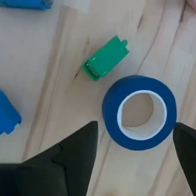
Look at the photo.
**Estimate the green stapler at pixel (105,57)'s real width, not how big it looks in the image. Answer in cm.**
About 1.7 centimetres across.

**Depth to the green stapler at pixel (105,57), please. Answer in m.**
It's roughly 0.129 metres from the lens.

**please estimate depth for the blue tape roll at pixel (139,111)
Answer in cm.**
16.4 centimetres or so.

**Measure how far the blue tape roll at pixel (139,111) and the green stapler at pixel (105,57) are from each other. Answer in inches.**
2.4 inches or so.

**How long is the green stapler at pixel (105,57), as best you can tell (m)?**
close to 0.040 metres

